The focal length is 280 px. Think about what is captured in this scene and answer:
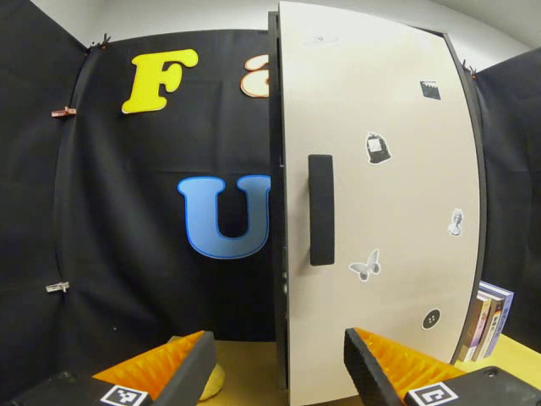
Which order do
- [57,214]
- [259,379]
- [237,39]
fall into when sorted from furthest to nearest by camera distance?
1. [237,39]
2. [57,214]
3. [259,379]

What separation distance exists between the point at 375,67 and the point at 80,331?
1.284 m

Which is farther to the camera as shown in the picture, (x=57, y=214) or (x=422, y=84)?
(x=57, y=214)

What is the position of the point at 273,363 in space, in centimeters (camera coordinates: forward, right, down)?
(70.3, 0.5, 56.4)

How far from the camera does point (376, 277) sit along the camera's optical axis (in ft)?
1.079

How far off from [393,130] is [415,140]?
4.1cm

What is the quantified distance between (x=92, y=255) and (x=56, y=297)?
0.244 meters

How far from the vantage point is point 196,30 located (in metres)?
0.913

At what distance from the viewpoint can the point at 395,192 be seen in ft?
1.086

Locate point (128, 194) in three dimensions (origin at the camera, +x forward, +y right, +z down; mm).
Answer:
(859, -503, -33)

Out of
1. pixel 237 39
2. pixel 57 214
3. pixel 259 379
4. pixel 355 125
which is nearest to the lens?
pixel 355 125

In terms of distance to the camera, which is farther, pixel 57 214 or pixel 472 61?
pixel 472 61

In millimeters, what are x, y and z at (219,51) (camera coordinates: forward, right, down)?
(909, -208, -688)

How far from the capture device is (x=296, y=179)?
12.22 inches

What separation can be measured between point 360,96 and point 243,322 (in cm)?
88.2

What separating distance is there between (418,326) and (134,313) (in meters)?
0.937

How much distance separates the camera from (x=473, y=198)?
1.185 feet

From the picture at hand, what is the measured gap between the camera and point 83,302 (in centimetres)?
79.2

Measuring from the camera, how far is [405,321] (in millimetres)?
339

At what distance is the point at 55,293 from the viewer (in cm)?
69.1

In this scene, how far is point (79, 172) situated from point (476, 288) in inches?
48.08

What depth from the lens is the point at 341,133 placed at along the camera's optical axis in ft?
1.043
